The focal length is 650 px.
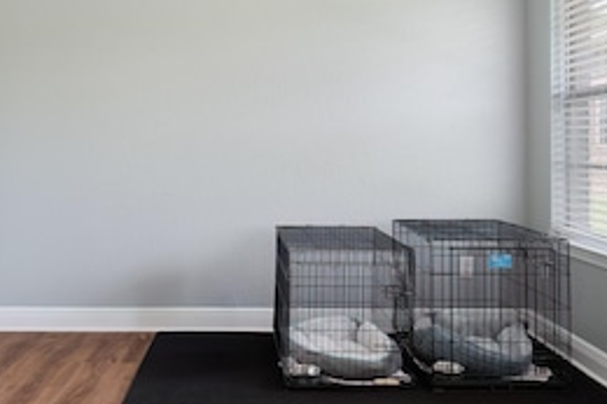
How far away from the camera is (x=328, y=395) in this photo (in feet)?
9.94

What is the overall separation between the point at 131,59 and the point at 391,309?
2111 mm

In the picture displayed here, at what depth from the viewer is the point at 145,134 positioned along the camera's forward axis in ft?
12.7

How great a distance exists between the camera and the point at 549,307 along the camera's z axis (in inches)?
145

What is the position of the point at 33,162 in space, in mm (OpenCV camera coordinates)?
(-1646, -245, 3831)

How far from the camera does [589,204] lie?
3448 mm

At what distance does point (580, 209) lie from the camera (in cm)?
354

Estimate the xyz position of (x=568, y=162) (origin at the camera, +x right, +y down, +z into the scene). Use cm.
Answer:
(141, -23, 364)

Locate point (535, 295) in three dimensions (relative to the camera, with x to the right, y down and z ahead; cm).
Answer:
(124, 49, 372)

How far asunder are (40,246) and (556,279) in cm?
291

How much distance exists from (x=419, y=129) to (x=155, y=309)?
6.31 ft

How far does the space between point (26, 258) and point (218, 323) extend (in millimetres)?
1229

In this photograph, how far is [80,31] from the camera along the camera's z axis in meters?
3.78

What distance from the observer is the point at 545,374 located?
3.23 m

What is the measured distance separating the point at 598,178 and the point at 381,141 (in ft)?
3.89

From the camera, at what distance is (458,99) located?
3.97 meters

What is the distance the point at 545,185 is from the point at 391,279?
3.35 ft

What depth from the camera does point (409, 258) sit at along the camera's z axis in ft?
10.9
